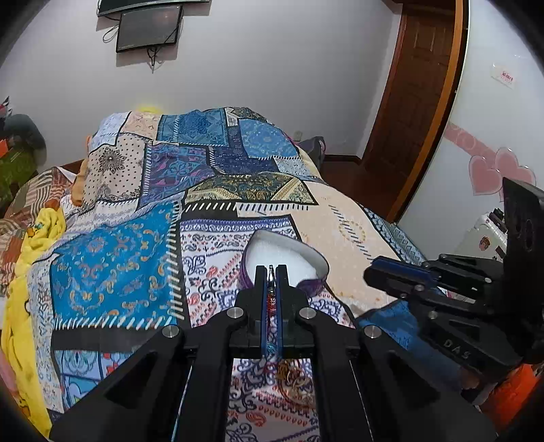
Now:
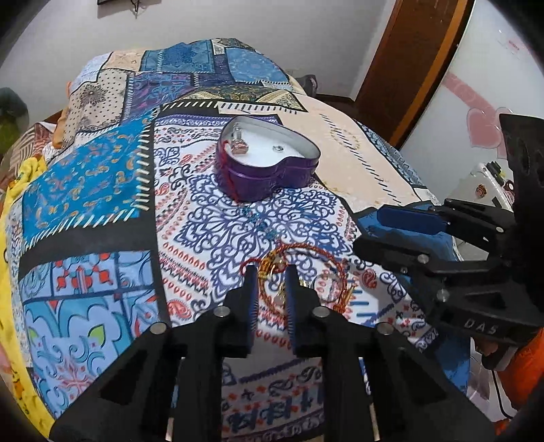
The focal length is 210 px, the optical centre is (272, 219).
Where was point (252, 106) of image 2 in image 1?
[268, 206]
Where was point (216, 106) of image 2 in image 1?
[235, 208]
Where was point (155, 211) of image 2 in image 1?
[190, 320]
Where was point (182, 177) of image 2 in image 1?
[210, 290]
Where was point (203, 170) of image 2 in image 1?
[229, 285]
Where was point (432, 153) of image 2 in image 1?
[437, 208]
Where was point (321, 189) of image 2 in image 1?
[329, 298]
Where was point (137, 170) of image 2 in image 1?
[168, 276]
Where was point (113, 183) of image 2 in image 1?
[147, 286]
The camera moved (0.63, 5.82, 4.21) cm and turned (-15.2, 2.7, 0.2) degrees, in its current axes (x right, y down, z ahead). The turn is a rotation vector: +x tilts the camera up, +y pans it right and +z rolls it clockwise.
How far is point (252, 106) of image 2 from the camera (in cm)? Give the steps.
In image 1: (268, 206)
Lens distortion: too large to triangulate
Depth by eye ≈ 27.7 cm
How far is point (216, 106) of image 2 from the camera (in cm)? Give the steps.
In image 1: (235, 208)
Lens distortion: too large to triangulate
Depth by eye ≈ 24.8 cm
